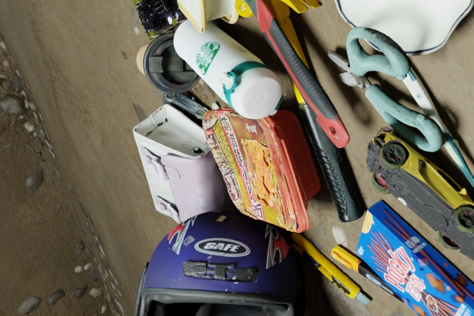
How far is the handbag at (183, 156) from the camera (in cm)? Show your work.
Opposite edges: (156, 109), (198, 214)
Physical size across the line of sight ≈ 19.1 cm
Size in pixels = √((198 − 156)² + (214 − 109)²) = 113 px
Focal length ≈ 560 px
Distance = focal length × physical size ÷ size in pixels = 560 × 19.1 ÷ 113 = 94.7 cm
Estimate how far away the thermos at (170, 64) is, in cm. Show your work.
Opposite edges: (151, 40), (182, 93)
Physical size across the line of sight ≈ 9.7 cm
Size in pixels = √((182 − 151)² + (93 − 40)²) = 61 px
Distance = focal length × physical size ÷ size in pixels = 560 × 9.7 ÷ 61 = 89.0 cm
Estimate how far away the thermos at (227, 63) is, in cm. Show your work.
Opposite edges: (181, 22), (276, 112)
Physical size across the line of sight ≈ 16.1 cm
Size in pixels = √((276 − 181)² + (112 − 22)²) = 131 px
Distance = focal length × physical size ÷ size in pixels = 560 × 16.1 ÷ 131 = 68.8 cm
